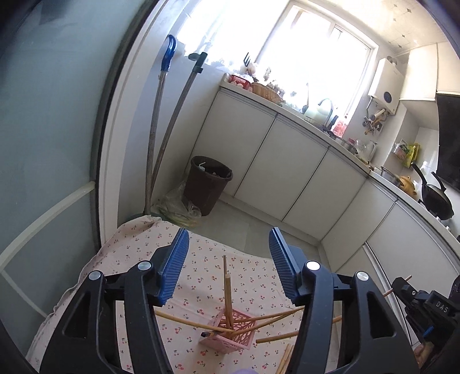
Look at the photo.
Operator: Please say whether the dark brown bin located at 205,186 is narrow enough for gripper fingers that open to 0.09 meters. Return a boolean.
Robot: False
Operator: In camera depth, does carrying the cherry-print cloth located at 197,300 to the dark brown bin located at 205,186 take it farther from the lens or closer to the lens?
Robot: farther
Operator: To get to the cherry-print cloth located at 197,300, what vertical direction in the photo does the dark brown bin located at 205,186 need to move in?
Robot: down
